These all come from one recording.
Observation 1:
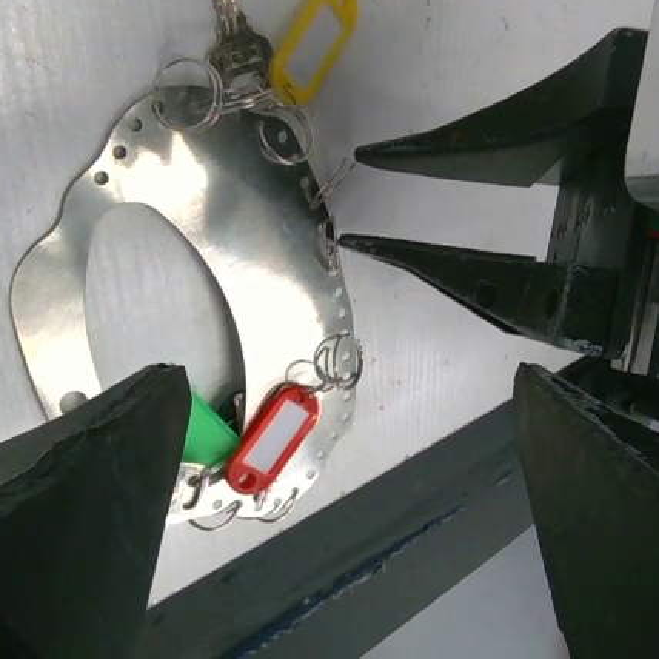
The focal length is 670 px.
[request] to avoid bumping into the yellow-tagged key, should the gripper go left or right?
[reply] right
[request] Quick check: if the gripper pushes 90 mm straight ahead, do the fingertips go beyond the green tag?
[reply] yes
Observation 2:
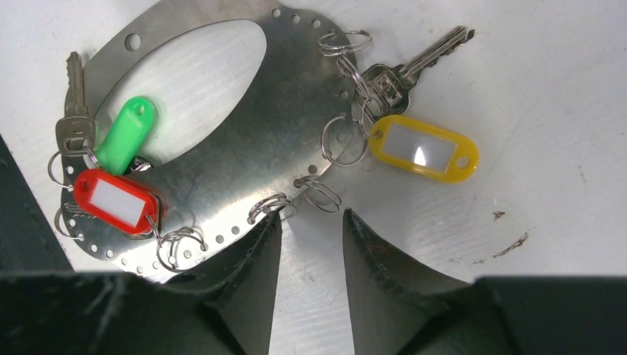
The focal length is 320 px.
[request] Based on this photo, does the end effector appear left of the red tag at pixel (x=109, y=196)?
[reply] no
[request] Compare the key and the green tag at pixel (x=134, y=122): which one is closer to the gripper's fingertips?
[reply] green tag
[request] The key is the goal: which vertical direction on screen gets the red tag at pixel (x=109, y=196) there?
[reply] up
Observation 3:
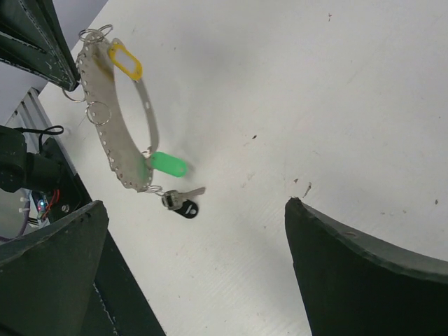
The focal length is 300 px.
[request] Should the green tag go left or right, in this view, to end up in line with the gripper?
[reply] right
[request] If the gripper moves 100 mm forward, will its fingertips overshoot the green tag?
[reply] no
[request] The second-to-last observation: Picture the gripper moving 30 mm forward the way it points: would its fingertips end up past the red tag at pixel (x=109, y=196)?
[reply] yes
